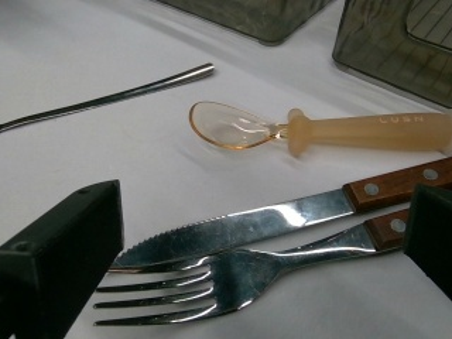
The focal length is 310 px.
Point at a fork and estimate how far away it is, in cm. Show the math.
Location: (240, 271)
Opposite edges: (243, 249), (253, 301)
Span in the image = √((253 − 243)² + (301 − 249)²) = 53 px
Actual span ≈ 2.0 cm
Depth = focal length × actual span / span in the image = 310 × 2.0 / 53 = 11.7 cm
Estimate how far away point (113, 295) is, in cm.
11.9
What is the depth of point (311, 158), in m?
0.152
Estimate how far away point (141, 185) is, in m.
0.149
